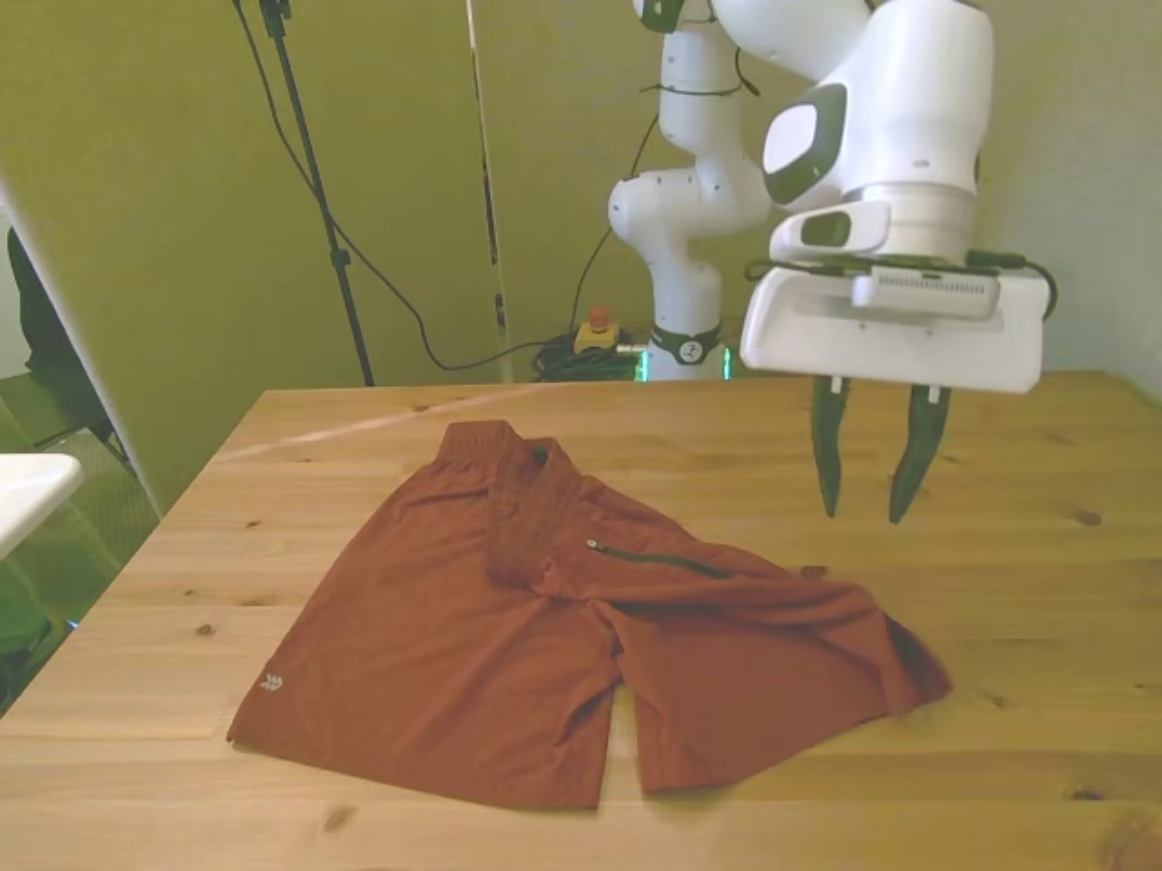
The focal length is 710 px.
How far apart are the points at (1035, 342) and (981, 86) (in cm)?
16.7
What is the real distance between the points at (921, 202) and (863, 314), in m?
0.08
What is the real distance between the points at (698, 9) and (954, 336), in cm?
53.3
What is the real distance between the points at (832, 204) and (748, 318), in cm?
13.9
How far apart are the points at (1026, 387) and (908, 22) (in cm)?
24.8
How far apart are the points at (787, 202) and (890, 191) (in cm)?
11.1
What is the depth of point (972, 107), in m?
0.45
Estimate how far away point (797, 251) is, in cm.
47.0
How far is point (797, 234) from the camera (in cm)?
46.9
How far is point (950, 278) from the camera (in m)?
0.47
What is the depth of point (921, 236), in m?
0.45
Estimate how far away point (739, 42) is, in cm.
67.8
